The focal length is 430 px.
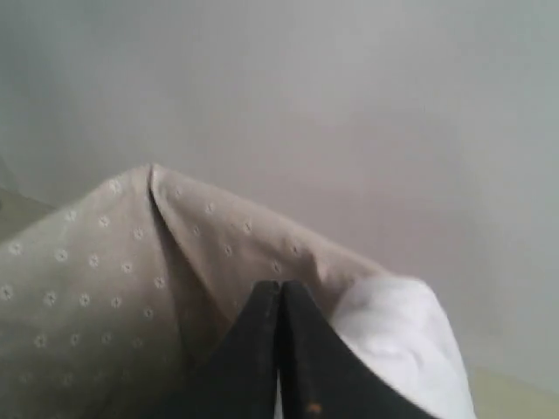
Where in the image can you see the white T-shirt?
[394, 337]

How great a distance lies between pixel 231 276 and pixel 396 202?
254 mm

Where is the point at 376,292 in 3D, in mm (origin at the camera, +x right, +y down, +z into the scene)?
(52, 54, 231)

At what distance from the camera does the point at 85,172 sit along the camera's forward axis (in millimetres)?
942

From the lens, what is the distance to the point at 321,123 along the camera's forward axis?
0.514 m

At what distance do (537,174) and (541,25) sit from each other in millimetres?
135

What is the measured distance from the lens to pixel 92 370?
0.407m

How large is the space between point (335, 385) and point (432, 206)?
0.449 m

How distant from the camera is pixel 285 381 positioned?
0.096 metres

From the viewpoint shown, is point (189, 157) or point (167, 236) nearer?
point (167, 236)

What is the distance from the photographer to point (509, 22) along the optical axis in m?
0.350

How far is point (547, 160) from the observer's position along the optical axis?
0.392 meters

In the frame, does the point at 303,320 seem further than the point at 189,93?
No

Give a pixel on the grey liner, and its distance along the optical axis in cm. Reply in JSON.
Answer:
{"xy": [105, 287], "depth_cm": 38.9}

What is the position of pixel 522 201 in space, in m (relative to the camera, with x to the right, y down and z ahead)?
(0.239, 0.009, 0.425)

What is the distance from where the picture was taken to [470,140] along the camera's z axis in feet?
1.392

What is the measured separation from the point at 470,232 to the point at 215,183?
0.386 m

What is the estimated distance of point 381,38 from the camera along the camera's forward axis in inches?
16.50

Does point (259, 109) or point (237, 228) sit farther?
point (259, 109)
